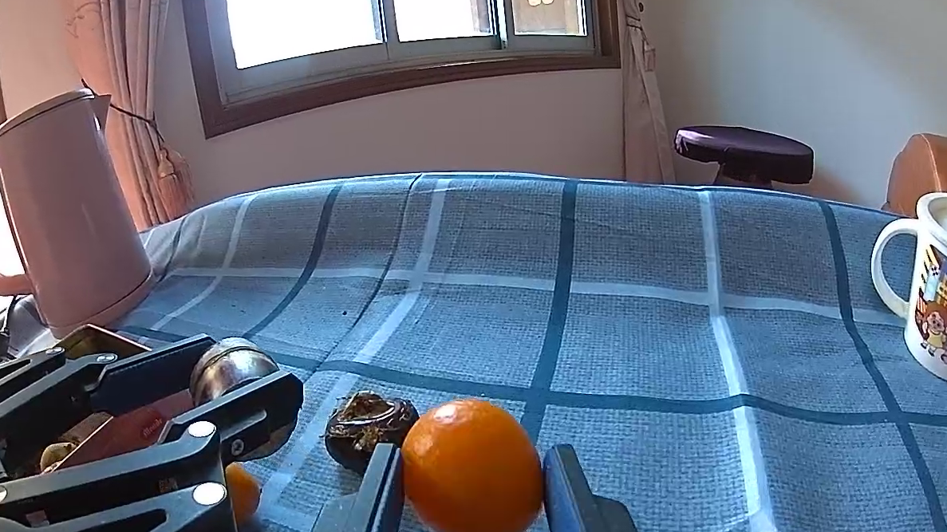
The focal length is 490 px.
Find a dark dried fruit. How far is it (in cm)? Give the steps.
Location: (369, 425)
Endpoints: (339, 463), (389, 398)
Apparent span = sqrt((389 - 339)**2 + (463 - 398)**2) = 82 px
Actual span ~ 3.6 cm
Depth = focal length * actual span / apparent span = 490 * 3.6 / 82 = 21.5 cm
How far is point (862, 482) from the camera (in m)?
0.16
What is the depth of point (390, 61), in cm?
134.3
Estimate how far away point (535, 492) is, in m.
0.11
